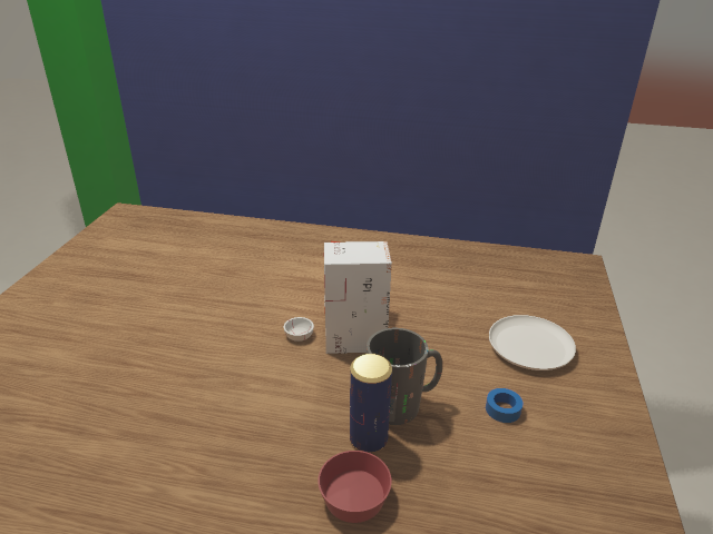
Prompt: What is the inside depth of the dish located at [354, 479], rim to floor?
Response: 2.7 cm.

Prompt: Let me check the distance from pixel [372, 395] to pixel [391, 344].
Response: 13.4 cm.

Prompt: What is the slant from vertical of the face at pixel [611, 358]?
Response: 90 degrees.

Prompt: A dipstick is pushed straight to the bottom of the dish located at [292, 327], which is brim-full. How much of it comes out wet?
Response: 1.6 cm.

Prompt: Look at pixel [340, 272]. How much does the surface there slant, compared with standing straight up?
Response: 0 degrees.

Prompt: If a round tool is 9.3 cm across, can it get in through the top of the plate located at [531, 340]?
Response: Yes.

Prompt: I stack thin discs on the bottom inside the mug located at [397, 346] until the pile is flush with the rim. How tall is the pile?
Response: 11.0 cm.

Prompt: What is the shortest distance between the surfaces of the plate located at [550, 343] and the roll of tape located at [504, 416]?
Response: 6.6 cm.

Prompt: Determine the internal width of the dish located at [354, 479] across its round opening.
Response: 8.6 cm.

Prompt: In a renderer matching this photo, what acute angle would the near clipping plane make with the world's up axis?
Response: 32 degrees.

